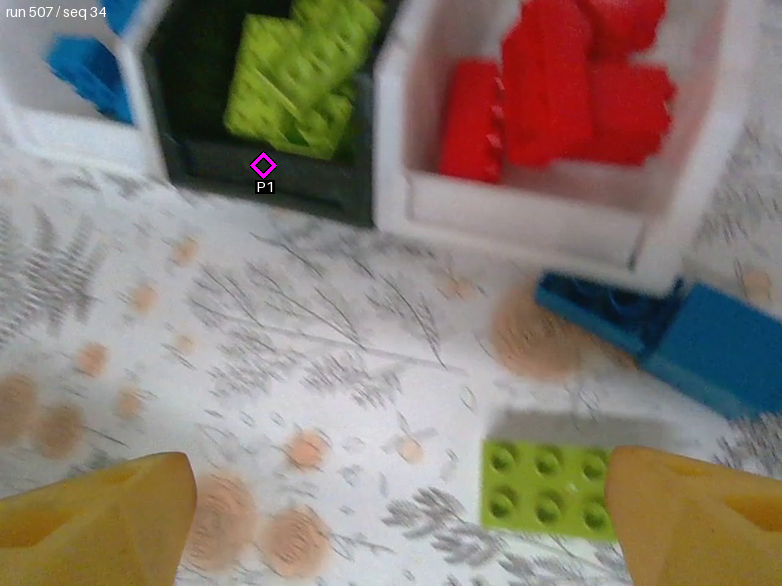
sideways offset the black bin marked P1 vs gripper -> 6.2 cm left
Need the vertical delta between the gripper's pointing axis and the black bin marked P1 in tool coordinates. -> 3.1 cm up
